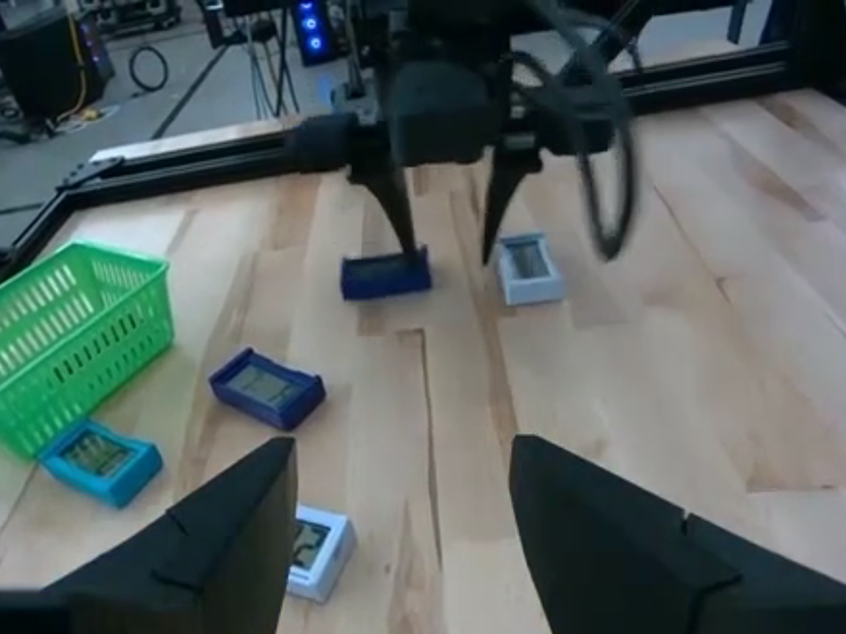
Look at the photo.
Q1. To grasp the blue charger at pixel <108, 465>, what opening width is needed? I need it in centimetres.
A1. About 3.6 centimetres across.

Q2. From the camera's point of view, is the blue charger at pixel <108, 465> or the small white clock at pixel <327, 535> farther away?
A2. I think the blue charger.

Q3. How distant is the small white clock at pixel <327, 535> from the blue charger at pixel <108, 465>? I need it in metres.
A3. About 0.137 metres apart.

